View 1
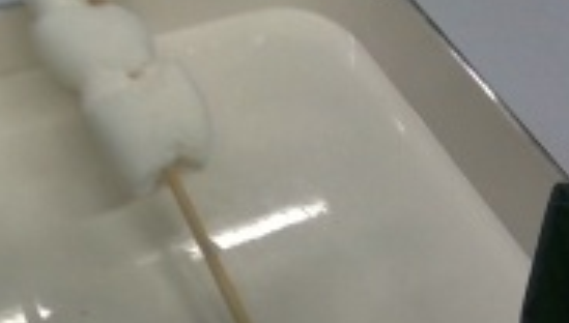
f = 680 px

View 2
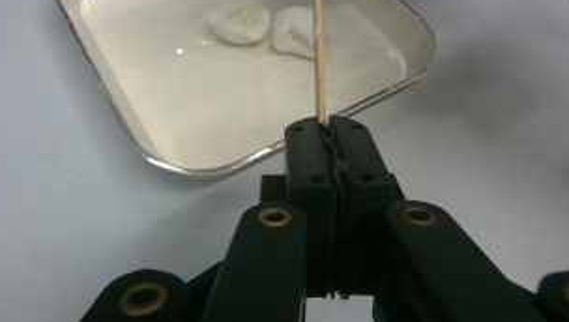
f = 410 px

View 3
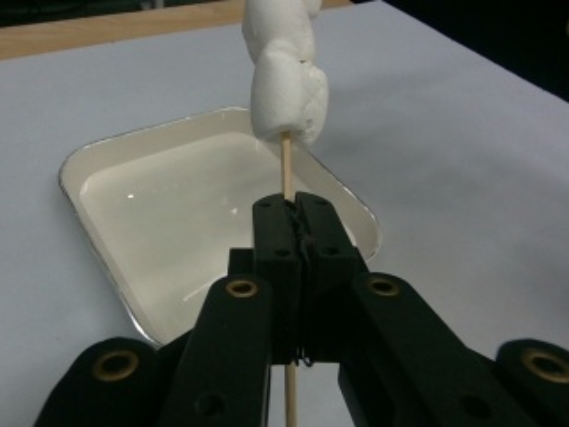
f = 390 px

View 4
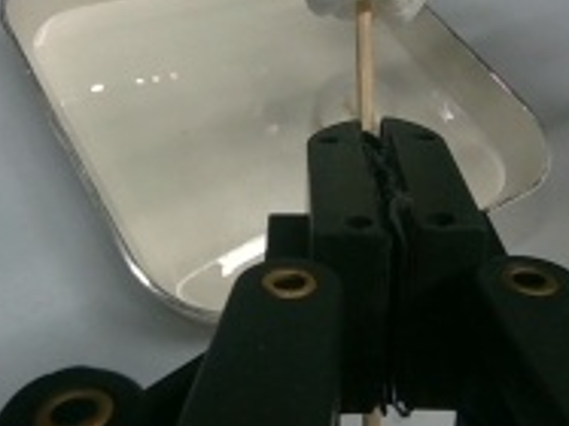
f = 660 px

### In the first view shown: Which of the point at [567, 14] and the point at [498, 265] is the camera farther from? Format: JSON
{"result": "point at [567, 14]"}

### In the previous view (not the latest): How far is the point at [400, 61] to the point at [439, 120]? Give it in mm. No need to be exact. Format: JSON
{"result_mm": 109}

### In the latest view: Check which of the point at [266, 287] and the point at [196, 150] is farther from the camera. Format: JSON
{"result": "point at [196, 150]"}

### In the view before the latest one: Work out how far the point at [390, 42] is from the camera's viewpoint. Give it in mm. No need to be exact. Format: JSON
{"result_mm": 472}

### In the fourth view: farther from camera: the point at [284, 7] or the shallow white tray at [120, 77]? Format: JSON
{"result": "point at [284, 7]"}

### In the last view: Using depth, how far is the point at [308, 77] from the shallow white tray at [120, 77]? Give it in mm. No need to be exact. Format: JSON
{"result_mm": 67}

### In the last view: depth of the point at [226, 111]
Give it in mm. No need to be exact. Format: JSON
{"result_mm": 221}

